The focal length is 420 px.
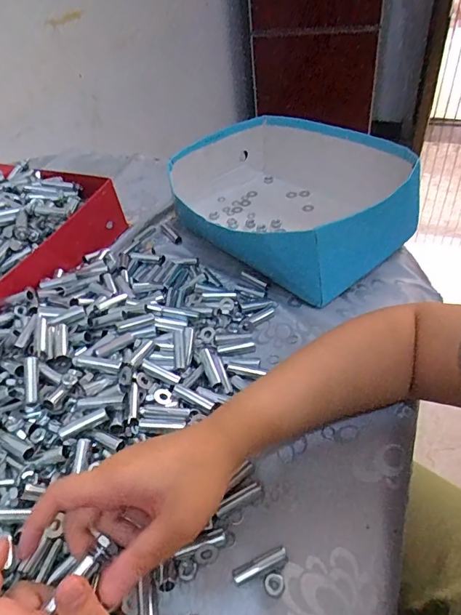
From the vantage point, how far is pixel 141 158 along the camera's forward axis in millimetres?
799

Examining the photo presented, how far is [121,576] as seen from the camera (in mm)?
228

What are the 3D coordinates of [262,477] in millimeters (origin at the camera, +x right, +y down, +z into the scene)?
(26, 138, 342)

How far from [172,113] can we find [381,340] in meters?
1.239

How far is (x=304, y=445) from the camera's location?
36.0 centimetres

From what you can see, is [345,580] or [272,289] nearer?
[345,580]

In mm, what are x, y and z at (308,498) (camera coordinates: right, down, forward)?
(61, 149, 330)

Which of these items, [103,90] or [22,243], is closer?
[22,243]

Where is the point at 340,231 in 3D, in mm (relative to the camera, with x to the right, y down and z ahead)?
(109, -76, 421)

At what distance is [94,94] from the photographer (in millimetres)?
1277

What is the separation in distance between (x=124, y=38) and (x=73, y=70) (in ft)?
0.518

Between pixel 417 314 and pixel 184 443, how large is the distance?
0.708 ft

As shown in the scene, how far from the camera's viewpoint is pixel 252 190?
0.673 m

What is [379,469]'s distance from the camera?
0.340m

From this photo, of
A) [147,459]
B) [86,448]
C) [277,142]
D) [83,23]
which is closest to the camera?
[147,459]

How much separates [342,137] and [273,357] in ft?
1.142

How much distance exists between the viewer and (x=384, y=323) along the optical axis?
0.346 meters

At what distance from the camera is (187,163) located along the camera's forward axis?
58.9 centimetres

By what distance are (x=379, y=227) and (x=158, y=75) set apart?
1.008m

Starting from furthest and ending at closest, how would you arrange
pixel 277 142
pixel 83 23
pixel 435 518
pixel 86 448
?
1. pixel 83 23
2. pixel 277 142
3. pixel 435 518
4. pixel 86 448

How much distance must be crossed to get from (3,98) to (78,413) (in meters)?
0.952

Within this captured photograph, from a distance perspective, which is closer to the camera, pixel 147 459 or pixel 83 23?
pixel 147 459

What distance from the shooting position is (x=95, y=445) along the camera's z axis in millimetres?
347
